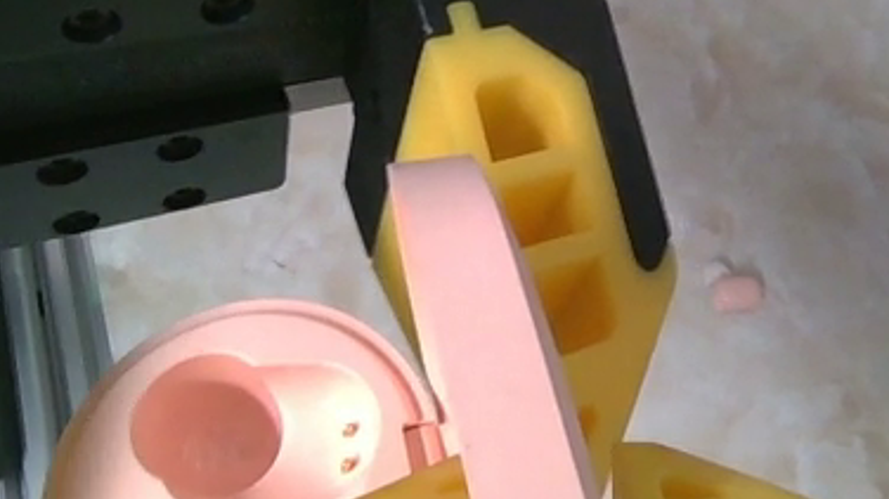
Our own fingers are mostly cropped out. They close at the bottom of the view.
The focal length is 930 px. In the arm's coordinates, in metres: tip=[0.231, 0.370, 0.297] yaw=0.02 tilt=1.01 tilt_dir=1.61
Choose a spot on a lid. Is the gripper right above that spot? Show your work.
Lid: pixel (500, 386)
Where the gripper would land: (588, 486)
Offset right in the picture ≈ -0.006 m
Offset up in the picture ≈ 0.001 m
Picture right, in the arm's axes = (cos(yaw), sin(yaw)) = (cos(0.02), sin(0.02)) = (1.000, 0.020)
Picture up, in the arm's axes = (-sin(yaw), cos(yaw)) = (-0.020, 1.000)
Move = offset right × picture right + offset up × picture up = -0.006 × (1.000, 0.020) + 0.001 × (-0.020, 1.000) = (-0.006, 0.001) m
Goal = tip + move = (0.231, 0.370) + (-0.006, 0.001) = (0.225, 0.371) m
Distance to move = √((-0.006)² + 0.001²) = 0.006 m
Lined up (within 0.02 m)? 0.006 < 0.02, so yes
